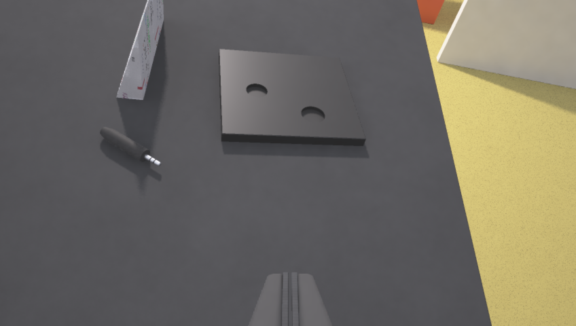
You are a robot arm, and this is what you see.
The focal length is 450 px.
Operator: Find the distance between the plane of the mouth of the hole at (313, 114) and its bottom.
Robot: 0.3 cm
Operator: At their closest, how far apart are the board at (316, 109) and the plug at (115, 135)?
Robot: 5.3 cm
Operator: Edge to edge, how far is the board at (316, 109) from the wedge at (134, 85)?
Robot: 5.9 cm
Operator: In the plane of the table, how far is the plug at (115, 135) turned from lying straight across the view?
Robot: 30 deg
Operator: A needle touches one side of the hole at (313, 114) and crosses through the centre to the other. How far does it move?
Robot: 2.1 cm
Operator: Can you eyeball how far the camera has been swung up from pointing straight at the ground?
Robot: 43 deg
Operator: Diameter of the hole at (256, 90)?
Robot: 1.9 cm
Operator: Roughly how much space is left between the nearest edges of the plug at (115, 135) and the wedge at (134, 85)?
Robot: 4.3 cm
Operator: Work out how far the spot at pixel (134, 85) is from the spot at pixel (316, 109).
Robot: 15.5 cm
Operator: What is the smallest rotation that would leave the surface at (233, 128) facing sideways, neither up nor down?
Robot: 90 deg
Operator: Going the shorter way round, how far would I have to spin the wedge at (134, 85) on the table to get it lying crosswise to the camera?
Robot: 87 deg
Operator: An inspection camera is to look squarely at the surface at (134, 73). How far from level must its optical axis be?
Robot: 0 deg
